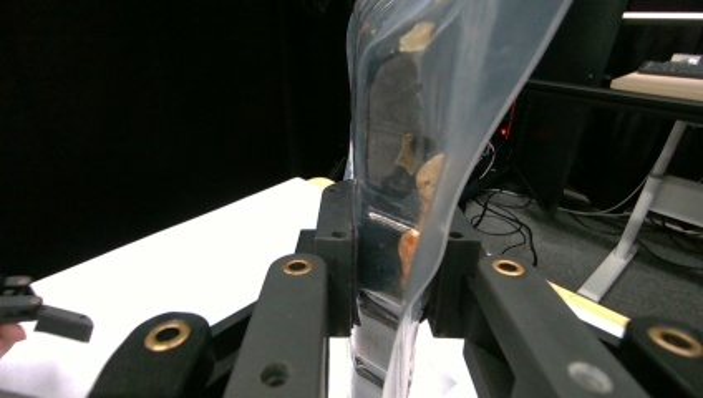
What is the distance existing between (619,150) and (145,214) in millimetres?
2001

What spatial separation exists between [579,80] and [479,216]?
0.751 m

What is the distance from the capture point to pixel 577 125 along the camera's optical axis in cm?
137.1

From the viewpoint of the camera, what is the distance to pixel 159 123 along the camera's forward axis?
3.759ft

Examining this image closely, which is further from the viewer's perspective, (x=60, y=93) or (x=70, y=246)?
(x=70, y=246)

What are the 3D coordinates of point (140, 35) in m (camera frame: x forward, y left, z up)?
(1.036, 0.609, 0.477)

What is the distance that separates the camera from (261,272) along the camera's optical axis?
0.448 meters

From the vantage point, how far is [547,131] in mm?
1603

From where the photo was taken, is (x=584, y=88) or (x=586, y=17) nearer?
(x=584, y=88)

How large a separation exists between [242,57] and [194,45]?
0.168 m

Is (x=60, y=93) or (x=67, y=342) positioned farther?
(x=60, y=93)

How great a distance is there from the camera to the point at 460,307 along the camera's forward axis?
8.3 centimetres

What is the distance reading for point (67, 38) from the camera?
935 mm

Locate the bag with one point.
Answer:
(423, 125)

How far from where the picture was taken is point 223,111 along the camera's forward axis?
1.275 m

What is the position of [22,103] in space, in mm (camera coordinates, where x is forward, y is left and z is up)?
(919, 843, 248)

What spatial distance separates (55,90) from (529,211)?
1969 millimetres

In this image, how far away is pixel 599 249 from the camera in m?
1.570
